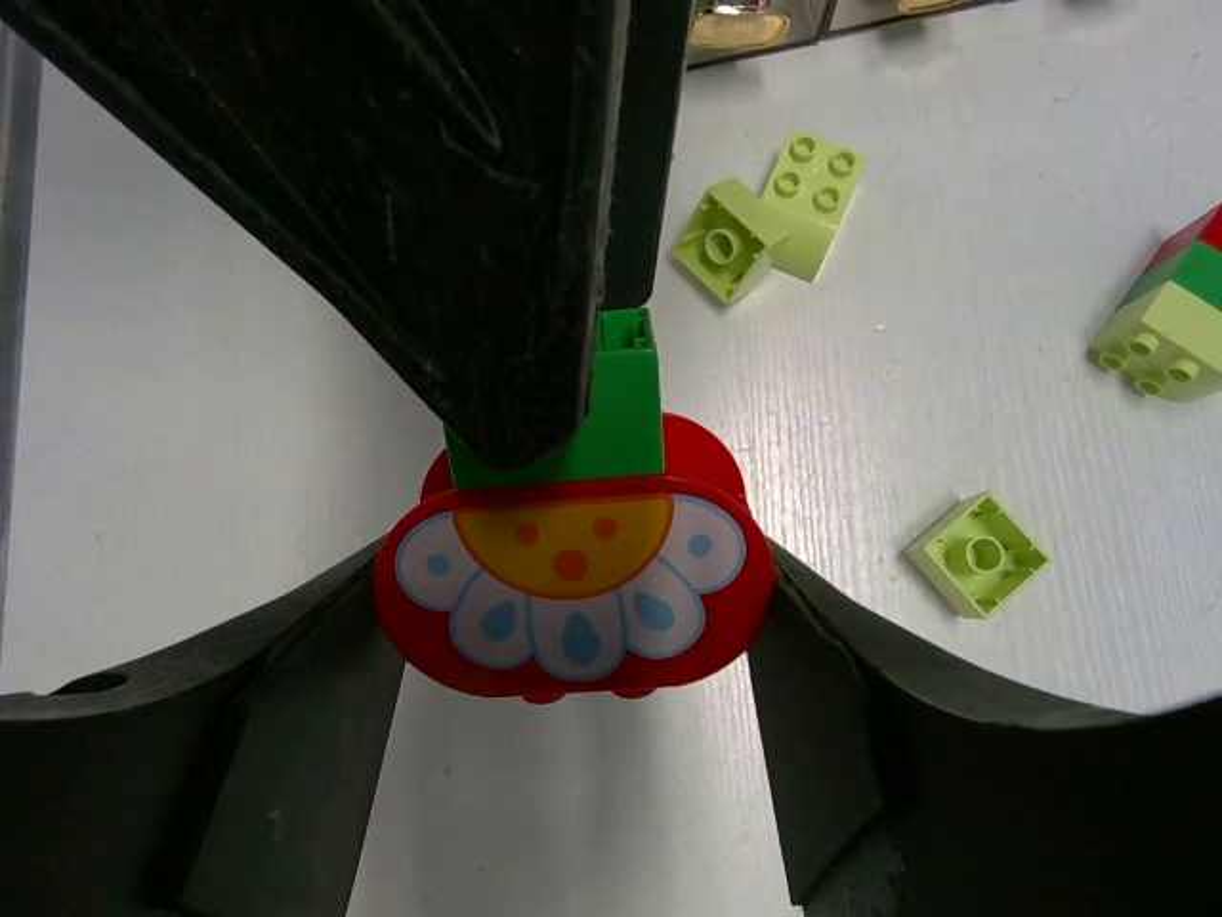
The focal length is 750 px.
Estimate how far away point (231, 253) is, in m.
0.312
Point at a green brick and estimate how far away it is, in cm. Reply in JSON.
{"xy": [974, 554], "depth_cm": 26.5}
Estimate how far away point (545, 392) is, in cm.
8.4
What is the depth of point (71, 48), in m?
0.061
